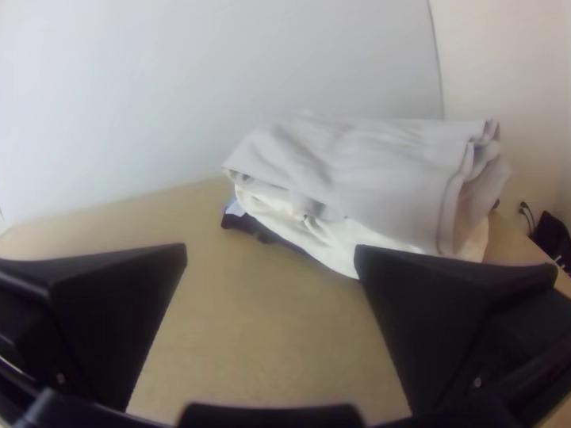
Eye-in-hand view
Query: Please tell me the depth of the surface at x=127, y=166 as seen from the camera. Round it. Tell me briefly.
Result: The surface at x=127, y=166 sits 68 cm from the camera.
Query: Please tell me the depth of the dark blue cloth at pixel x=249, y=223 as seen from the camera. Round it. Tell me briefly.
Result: The dark blue cloth at pixel x=249, y=223 sits 34 cm from the camera.
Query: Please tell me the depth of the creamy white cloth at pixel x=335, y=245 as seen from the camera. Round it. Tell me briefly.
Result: The creamy white cloth at pixel x=335, y=245 sits 24 cm from the camera.
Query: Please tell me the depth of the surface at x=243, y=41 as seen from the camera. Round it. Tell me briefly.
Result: The surface at x=243, y=41 sits 56 cm from the camera.
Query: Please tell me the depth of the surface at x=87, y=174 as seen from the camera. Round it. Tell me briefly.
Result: The surface at x=87, y=174 sits 68 cm from the camera.
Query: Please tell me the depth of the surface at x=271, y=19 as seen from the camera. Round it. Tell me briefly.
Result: The surface at x=271, y=19 sits 54 cm from the camera.
